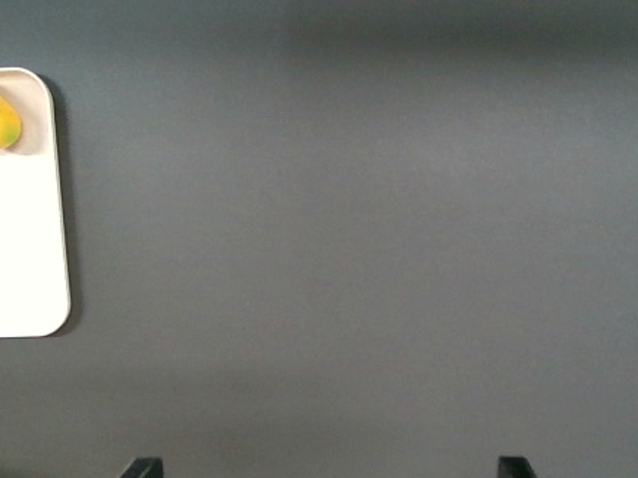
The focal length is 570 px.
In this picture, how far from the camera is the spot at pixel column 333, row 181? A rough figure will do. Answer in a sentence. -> The depth is 564 mm.
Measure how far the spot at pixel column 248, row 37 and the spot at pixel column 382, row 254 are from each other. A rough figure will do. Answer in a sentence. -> The distance is about 249 mm.
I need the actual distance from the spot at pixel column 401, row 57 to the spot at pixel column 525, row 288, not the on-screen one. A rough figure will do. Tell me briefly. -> About 257 mm apart.
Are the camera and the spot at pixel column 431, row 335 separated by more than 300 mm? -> Yep.
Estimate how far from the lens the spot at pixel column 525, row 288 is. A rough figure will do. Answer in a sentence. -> The depth is 547 mm.
